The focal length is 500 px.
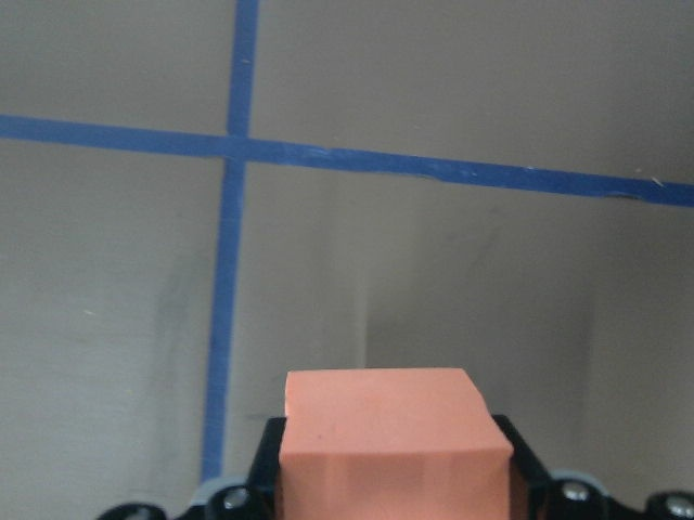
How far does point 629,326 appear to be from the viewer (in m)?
0.23

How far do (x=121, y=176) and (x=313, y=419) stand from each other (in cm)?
14.7

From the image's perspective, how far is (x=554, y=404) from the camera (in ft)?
0.75

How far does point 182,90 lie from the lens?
221mm

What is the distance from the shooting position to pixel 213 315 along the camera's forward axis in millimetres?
227

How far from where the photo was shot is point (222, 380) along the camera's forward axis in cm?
22.9

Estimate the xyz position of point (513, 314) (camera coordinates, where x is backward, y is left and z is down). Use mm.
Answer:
(-226, -74, 24)

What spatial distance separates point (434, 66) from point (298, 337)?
134mm

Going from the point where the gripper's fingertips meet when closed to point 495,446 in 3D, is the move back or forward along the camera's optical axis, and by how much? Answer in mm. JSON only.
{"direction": "back", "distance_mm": 30}

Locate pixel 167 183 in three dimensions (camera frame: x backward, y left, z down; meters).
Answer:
(-0.223, 0.080, -0.035)

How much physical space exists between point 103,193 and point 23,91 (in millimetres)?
57

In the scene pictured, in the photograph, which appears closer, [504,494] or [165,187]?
[504,494]

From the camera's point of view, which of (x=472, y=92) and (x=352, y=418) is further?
(x=472, y=92)

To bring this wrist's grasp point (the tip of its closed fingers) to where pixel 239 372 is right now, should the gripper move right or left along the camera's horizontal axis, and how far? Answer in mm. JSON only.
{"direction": "left", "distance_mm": 62}

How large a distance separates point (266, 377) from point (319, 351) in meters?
0.03

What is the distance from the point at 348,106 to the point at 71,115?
0.402ft

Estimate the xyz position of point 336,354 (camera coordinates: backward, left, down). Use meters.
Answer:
(-0.228, 0.005, 0.042)

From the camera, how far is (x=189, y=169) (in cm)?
22.3

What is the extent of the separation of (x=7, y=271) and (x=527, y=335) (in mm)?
236

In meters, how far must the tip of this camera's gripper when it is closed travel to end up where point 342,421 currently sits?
0.03

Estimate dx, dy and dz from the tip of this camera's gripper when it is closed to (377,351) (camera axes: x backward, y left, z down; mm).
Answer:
(-67, -1, -17)

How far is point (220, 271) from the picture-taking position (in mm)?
226

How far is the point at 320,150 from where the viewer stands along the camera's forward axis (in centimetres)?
22.2

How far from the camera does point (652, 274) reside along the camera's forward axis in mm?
225

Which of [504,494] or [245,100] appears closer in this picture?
[504,494]
